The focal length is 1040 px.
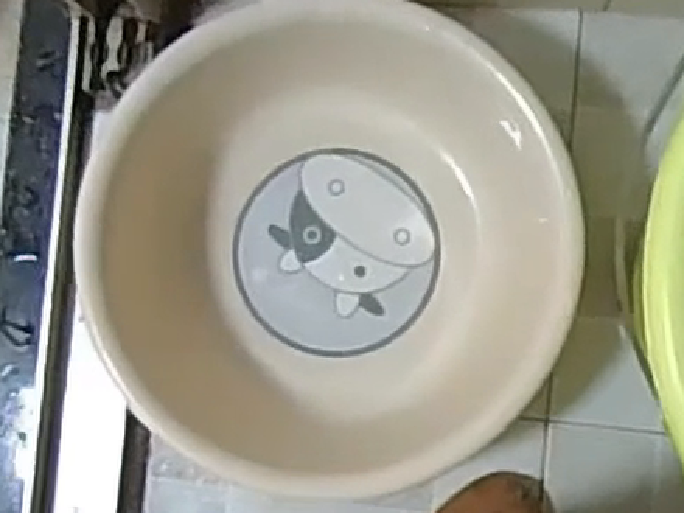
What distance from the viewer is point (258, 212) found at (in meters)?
0.778

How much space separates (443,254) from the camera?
0.767 metres

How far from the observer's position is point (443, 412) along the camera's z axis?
75.3 centimetres

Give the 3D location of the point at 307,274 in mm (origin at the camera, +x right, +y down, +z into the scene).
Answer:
(-27, 13, 774)

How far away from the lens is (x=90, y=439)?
750 mm

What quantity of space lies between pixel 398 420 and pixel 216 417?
0.434 feet

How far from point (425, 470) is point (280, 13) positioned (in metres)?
0.310

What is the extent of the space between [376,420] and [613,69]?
11.92 inches

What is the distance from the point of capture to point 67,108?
75.1 centimetres

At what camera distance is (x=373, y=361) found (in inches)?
30.41

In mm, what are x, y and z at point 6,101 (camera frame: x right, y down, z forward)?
(-257, -118, 782)

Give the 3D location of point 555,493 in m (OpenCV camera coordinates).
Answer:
(0.150, 0.168, 0.753)

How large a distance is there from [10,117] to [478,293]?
14.78 inches

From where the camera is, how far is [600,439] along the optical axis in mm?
755

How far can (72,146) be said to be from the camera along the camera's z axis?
0.745m

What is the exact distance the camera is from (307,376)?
30.34 inches

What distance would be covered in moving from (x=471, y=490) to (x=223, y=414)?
185 mm
